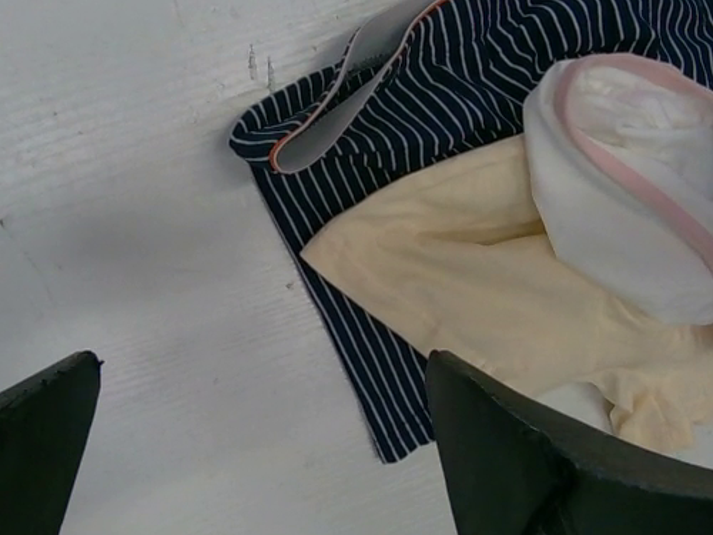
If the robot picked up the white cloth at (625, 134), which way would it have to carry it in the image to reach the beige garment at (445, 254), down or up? down
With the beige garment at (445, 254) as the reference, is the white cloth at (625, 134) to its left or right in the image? right
